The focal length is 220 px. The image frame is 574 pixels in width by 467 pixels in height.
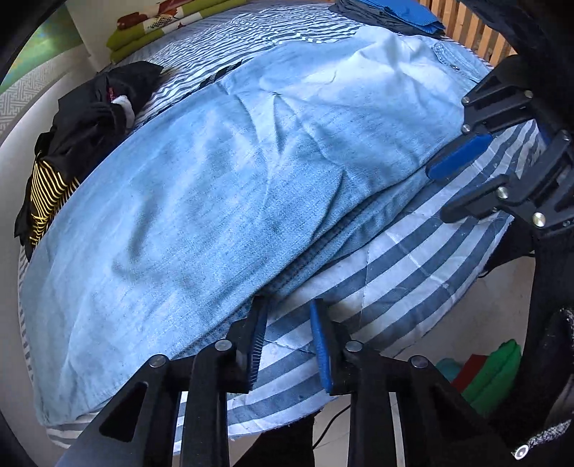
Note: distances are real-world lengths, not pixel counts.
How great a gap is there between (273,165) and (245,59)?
28.8 centimetres

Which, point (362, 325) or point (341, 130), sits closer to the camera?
point (362, 325)

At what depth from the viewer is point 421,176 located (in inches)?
6.03

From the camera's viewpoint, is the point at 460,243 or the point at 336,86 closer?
the point at 460,243

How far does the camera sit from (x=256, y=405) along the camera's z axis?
0.364 ft

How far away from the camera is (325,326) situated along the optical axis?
10.0 centimetres

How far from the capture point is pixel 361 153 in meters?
0.158

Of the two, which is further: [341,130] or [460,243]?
[341,130]

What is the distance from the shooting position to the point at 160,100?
265 mm

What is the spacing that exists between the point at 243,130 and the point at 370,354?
0.197 metres

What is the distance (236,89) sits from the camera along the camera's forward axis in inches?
8.40

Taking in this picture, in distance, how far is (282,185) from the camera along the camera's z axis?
0.496 ft

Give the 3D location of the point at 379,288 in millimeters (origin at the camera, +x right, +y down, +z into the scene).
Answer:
(58, 29, 132)

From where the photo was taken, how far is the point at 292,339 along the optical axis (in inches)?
5.08

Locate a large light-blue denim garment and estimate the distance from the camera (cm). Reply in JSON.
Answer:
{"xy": [222, 187], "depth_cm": 16.2}

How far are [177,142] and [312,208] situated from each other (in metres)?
0.160

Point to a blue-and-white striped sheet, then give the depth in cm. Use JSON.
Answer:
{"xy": [377, 287], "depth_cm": 13.2}

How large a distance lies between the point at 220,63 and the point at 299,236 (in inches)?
14.91

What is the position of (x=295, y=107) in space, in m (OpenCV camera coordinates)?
(0.006, -0.132, 0.184)
